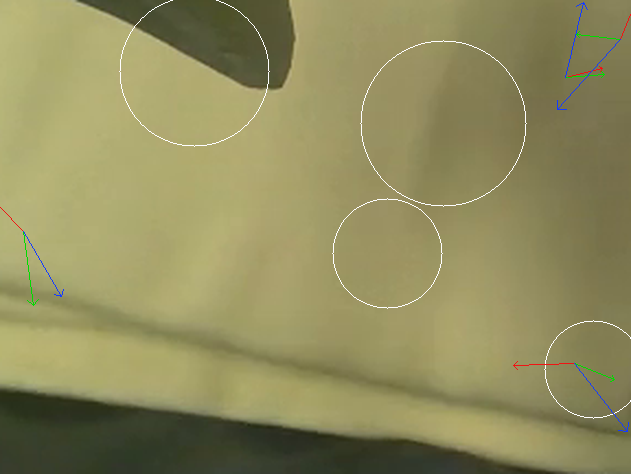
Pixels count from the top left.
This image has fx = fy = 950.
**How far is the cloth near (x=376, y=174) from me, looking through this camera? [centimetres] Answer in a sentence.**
In camera coordinates, the cloth near (x=376, y=174) has a depth of 19.9 centimeters.

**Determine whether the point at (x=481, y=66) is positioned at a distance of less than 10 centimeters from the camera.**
No.

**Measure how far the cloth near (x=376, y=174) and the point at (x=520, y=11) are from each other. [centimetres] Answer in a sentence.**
The estimated distance from the point at (x=520, y=11) to the cloth near (x=376, y=174) is 4.6 centimeters.

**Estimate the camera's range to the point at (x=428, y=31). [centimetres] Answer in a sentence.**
In camera coordinates, the point at (x=428, y=31) has a depth of 20.3 centimeters.

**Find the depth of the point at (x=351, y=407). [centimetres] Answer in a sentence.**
The point at (x=351, y=407) has a depth from the camera of 19.0 centimeters.

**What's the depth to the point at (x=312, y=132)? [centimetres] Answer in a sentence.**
The point at (x=312, y=132) has a depth from the camera of 20.2 centimeters.

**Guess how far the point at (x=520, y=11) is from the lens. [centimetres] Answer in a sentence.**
In this image, the depth of the point at (x=520, y=11) is roughly 19.5 centimeters.

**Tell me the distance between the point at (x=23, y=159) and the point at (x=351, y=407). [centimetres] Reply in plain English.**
Straight-line distance, the point at (x=23, y=159) to the point at (x=351, y=407): 8.5 centimeters.

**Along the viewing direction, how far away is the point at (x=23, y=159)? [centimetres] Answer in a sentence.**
In camera coordinates, the point at (x=23, y=159) has a depth of 21.3 centimeters.

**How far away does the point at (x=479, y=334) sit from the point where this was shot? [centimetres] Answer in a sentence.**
From the look of it, the point at (x=479, y=334) is 18.5 centimeters from the camera.

